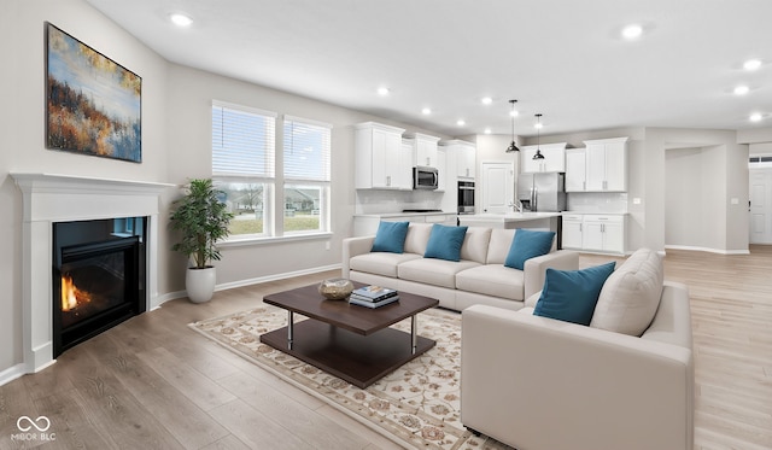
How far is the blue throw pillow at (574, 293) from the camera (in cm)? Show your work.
Edge pixels: (533, 314), (616, 262)
Actual span ≈ 42.4 cm
Span in pixels = √((616 − 533)² + (314 − 262)²) = 98 px
Focal length ≈ 380 px
Depth = focal length × actual span ÷ span in pixels = 380 × 42.4 ÷ 98 = 164.4 cm
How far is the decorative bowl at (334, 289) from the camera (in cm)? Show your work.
Edge pixels: (318, 288), (354, 288)
Actual span ≈ 26.5 cm
Span in pixels = 354 − 318 = 36 px
Depth = focal length × actual span ÷ span in pixels = 380 × 26.5 ÷ 36 = 279.7 cm
